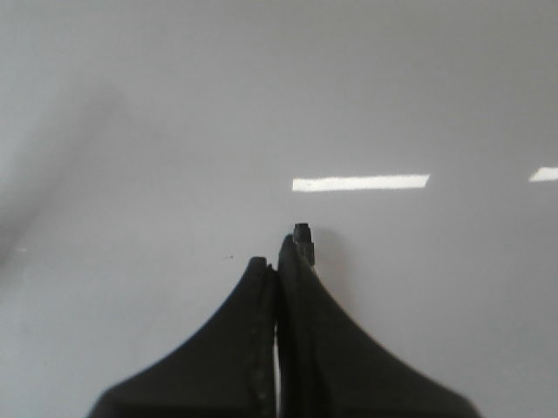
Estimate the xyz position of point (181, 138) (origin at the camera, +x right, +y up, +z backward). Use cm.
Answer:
(-9.5, 4.9, -41.4)

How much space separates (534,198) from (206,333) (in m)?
0.437

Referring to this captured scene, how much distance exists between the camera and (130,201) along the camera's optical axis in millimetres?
410

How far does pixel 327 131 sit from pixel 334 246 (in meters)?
0.113

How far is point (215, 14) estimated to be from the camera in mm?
420

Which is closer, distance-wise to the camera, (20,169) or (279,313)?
(279,313)

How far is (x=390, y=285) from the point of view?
41.7cm

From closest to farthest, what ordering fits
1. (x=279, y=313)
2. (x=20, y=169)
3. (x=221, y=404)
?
(x=221, y=404) → (x=279, y=313) → (x=20, y=169)

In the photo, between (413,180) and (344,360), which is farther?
(413,180)

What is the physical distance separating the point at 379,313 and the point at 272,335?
354 millimetres

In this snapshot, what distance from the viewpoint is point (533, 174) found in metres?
0.427

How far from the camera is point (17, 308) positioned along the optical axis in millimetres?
402

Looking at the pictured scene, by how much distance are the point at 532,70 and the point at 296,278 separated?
1.429ft

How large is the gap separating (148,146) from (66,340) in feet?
0.647

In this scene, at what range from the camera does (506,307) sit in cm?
41.9

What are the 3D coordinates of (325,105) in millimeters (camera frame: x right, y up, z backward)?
(45, 83, -421)

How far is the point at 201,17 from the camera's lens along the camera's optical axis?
41.9 cm

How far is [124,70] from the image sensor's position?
0.414m

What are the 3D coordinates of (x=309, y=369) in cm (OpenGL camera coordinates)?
(0.5, -3.0, -7.1)

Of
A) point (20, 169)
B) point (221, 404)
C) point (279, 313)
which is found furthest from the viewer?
point (20, 169)

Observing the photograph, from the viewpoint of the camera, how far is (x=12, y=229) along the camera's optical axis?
404mm

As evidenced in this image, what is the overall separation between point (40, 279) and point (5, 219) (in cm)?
6.5

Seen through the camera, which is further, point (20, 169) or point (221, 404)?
point (20, 169)
